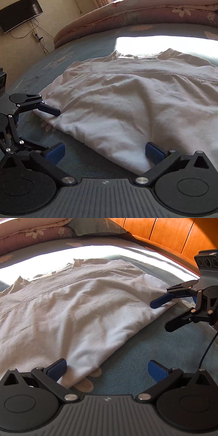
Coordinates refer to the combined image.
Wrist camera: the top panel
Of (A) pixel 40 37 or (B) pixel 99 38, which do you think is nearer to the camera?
(B) pixel 99 38

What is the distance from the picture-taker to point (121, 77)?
10.15 inches

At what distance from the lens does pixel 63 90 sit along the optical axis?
32.4 cm

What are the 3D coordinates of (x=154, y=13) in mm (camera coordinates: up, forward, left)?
(590, 565, -285)

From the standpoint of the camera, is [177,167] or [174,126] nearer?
[177,167]

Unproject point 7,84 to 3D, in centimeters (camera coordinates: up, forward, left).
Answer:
(35.9, 127.7, 139.0)

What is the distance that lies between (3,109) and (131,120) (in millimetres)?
247

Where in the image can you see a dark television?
(18, 14)

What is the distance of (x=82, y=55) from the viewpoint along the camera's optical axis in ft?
1.711

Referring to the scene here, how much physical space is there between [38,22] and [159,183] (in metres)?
2.273

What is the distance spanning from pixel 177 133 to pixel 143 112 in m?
0.062

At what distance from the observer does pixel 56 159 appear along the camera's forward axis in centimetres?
10.4

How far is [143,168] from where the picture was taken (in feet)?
0.413

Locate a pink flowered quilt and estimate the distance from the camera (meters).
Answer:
[126, 15], 0.676 meters

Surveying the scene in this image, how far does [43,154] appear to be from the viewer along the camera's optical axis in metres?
0.087

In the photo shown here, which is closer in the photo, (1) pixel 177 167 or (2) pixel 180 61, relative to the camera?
(1) pixel 177 167

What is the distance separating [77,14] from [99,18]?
170.4 centimetres

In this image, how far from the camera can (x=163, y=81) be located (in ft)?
0.678

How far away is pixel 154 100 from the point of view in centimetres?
18.0
